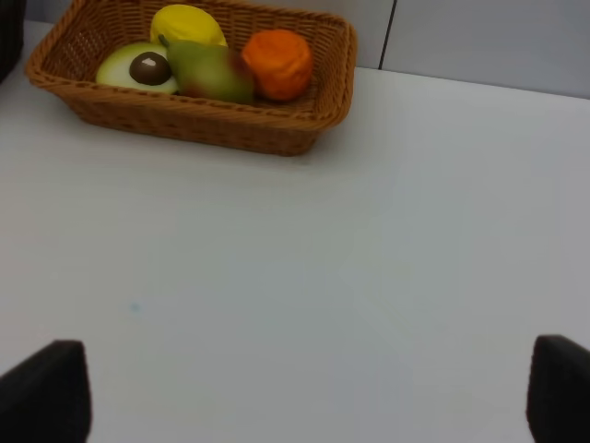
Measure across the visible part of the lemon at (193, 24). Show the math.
Physical size ≈ 6.6 cm
Edges: (152, 23), (219, 25)
Size in the image = sqrt((219 - 152)^2 + (25 - 23)^2) = 67 px
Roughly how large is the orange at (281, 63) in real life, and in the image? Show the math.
Physical size ≈ 7.2 cm
Edges: (267, 30), (295, 97)
Size in the image = sqrt((295 - 267)^2 + (97 - 30)^2) = 73 px
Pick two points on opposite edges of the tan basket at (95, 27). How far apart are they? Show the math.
Physical size ≈ 29.6 cm
Edges: (37, 46), (352, 91)
Size in the image = sqrt((352 - 37)^2 + (91 - 46)^2) = 318 px
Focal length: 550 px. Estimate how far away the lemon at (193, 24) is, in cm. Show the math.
Depth = focal length * physical size / size in the image = 550 * 6.6 / 67 = 54.2 cm
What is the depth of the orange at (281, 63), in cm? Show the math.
Depth = focal length * physical size / size in the image = 550 * 7.2 / 73 = 54.2 cm
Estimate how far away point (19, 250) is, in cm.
45.0
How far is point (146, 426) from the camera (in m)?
0.365
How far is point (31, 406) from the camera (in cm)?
9.5
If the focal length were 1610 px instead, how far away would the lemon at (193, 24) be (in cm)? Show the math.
Depth = focal length * physical size / size in the image = 1610 * 6.6 / 67 = 158.6 cm
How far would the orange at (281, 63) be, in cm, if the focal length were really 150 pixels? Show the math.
Depth = focal length * physical size / size in the image = 150 * 7.2 / 73 = 14.8 cm
